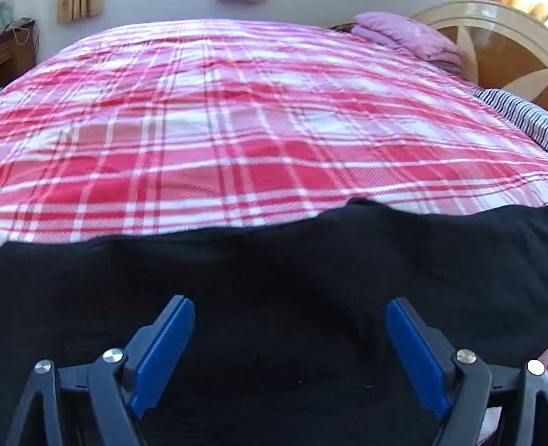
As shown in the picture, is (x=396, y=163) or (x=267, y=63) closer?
(x=396, y=163)

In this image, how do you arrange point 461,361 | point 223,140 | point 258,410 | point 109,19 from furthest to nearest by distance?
point 109,19, point 223,140, point 258,410, point 461,361

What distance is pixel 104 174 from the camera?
17.9 cm

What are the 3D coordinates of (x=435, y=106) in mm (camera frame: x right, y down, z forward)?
(311, -227, 434)

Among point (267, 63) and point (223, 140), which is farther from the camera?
point (267, 63)

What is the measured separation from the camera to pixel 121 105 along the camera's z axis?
0.26 metres

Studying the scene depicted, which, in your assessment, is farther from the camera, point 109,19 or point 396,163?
point 109,19

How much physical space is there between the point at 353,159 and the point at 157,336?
219mm

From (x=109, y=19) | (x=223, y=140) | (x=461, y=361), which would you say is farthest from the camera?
(x=109, y=19)

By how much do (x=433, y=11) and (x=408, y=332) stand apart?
183.2 cm

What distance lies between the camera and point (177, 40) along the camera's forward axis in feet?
1.80

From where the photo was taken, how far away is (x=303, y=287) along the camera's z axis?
5.14 inches

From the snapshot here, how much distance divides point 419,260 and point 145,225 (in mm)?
170

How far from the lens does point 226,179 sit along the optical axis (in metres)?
0.19

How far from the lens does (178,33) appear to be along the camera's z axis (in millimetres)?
639

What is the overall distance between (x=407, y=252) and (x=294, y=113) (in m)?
0.20

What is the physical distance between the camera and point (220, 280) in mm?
127

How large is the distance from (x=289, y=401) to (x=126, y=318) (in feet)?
0.26

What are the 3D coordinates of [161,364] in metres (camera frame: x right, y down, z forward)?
(-0.037, 0.045, 0.075)

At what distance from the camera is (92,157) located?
0.19m

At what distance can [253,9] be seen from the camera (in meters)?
1.63

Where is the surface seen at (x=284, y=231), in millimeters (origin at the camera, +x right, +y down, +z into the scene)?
(5, 5, 144)

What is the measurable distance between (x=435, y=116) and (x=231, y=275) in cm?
44.4
